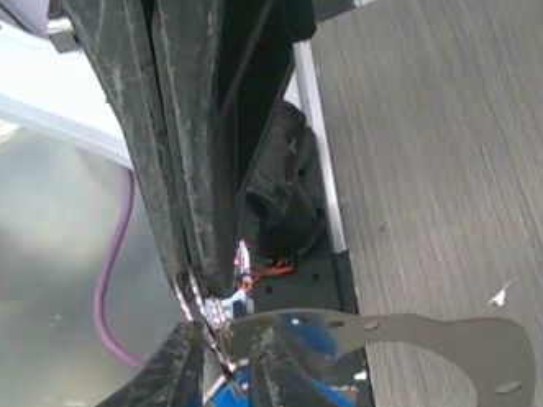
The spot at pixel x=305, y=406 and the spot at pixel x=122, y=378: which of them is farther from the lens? spot at pixel x=122, y=378
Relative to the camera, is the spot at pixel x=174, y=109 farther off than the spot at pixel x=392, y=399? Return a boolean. False
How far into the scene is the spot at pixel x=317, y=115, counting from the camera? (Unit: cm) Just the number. 64.3
